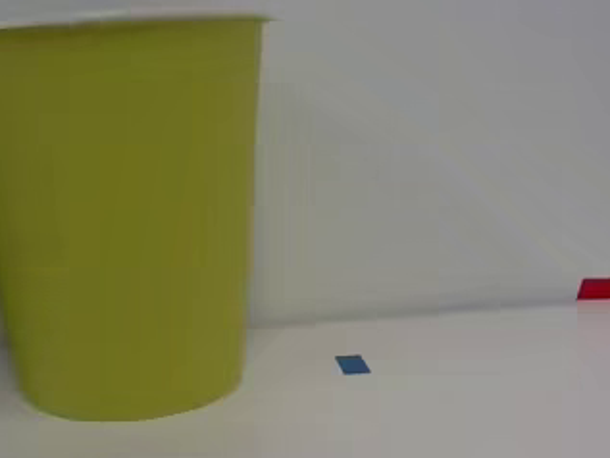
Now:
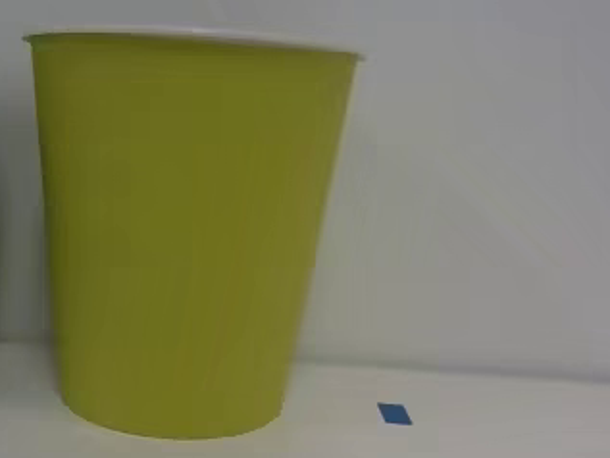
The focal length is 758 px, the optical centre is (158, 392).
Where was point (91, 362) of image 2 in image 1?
[45, 357]
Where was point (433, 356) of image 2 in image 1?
[385, 304]
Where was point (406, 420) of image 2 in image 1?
[365, 369]
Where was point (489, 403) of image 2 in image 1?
[443, 341]
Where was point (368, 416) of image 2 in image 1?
[326, 371]
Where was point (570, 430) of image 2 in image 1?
[523, 356]
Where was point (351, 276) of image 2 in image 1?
[293, 236]
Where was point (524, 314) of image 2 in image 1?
[467, 250]
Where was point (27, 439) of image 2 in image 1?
out of view
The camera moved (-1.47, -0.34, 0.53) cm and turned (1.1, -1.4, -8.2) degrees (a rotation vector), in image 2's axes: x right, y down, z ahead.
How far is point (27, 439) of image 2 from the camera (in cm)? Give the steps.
Same point in image 1: out of view, so can't triangulate
Depth ~ 45.9 cm
